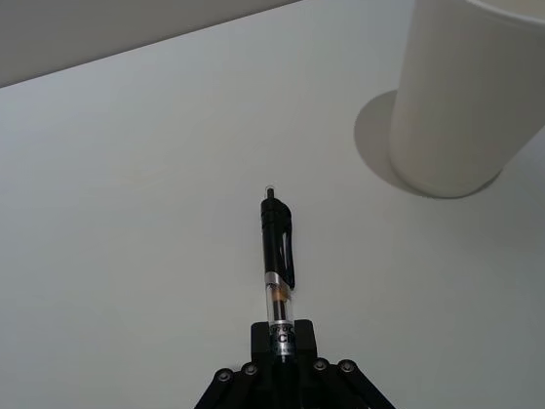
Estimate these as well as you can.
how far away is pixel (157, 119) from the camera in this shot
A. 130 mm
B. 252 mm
B.

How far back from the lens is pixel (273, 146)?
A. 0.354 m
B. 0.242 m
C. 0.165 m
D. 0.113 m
B.

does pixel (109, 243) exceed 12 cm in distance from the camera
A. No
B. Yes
B.

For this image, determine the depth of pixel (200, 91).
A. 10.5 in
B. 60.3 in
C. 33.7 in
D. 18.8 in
A.

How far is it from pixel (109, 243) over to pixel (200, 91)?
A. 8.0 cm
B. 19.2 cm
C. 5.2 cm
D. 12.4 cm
D.

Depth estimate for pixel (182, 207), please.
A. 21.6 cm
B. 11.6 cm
A.

